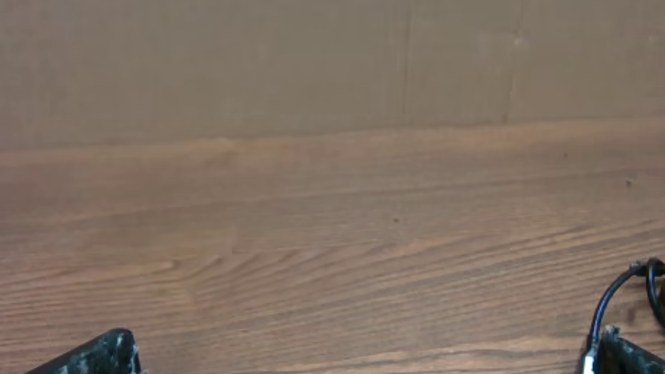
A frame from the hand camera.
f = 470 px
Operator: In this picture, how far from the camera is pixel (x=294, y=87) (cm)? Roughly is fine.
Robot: Around 60 cm.
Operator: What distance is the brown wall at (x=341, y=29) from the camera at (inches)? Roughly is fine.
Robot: Around 23 in.
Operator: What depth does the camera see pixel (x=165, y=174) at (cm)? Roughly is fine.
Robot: Around 54 cm.
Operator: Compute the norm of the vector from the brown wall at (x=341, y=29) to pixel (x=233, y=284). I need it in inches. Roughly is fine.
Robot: Around 14 in.
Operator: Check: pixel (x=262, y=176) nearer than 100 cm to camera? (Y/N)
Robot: Y.
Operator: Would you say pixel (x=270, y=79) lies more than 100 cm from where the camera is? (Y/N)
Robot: N.
